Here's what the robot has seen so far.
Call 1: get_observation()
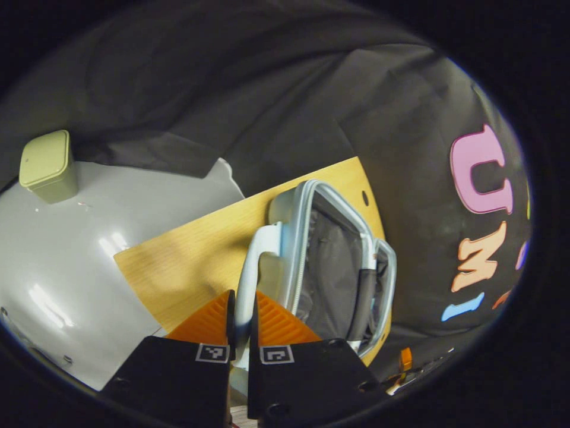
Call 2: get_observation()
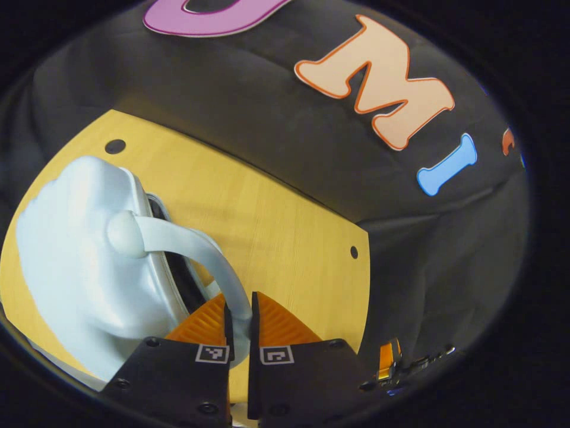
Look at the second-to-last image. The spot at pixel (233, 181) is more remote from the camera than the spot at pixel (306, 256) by 83 centimetres.
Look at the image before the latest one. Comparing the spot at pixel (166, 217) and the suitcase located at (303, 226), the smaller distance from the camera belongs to the suitcase located at (303, 226).
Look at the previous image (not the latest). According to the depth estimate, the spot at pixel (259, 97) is 57 centimetres from the camera.
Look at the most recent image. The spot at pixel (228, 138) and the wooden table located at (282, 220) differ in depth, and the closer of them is the spot at pixel (228, 138).
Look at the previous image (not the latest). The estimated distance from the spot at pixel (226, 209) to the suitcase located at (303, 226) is 8 centimetres.
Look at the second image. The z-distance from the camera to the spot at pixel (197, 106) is 34 centimetres.
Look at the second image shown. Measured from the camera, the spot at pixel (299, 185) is 58 centimetres away.
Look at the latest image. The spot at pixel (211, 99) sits 32 centimetres from the camera.
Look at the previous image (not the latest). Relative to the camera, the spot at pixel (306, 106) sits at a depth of 64 centimetres.
